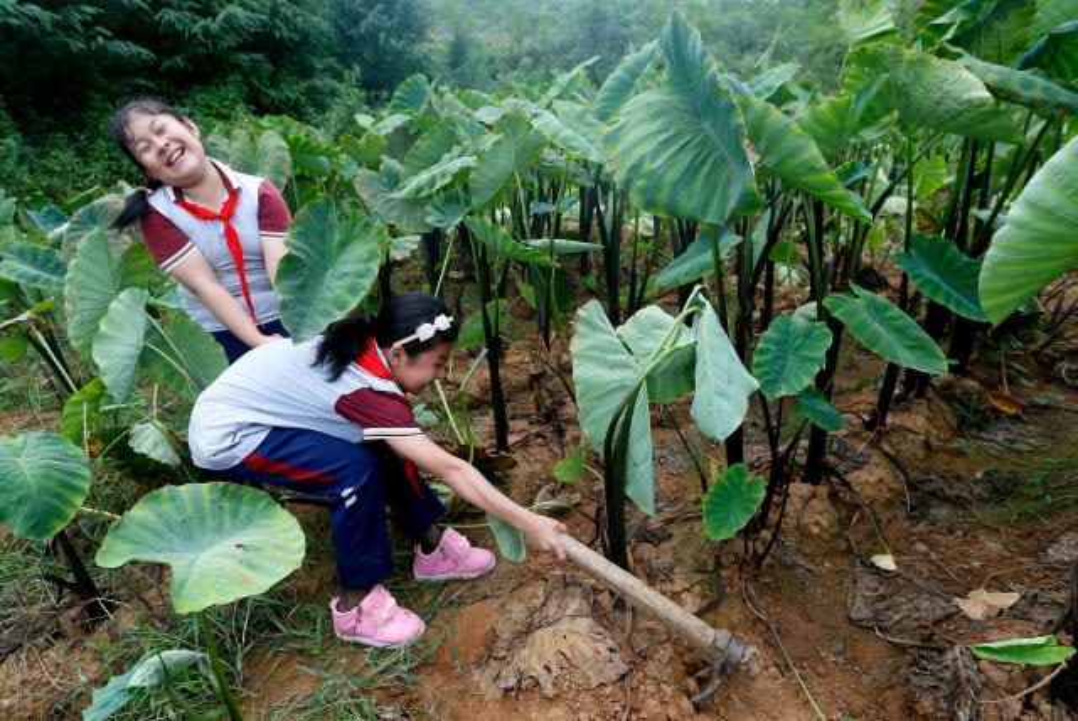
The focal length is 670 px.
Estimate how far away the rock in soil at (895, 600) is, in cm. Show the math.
Opposite edges: (846, 593), (956, 610)
Real size: about 23.2 cm
Size in the image = sqrt((956 - 846)^2 + (610 - 593)^2) = 111 px
Distance from the camera = focal length * real size / size in the image = 670 * 23.2 / 111 = 140.0 cm
